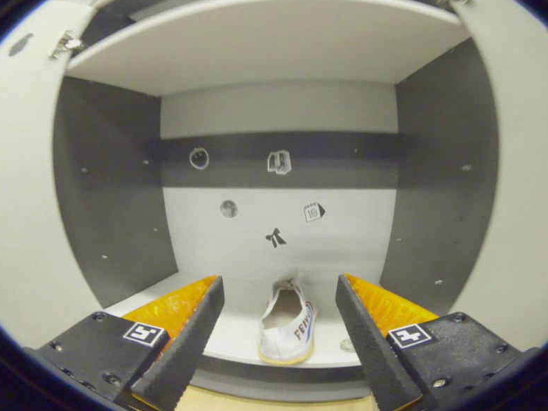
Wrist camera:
Q: Point to the shoe cabinet.
A: x=277, y=41
Q: Where in the image do you see a shelf, and how far from the camera (in inches)?
A: x=243, y=339, 10.8 in
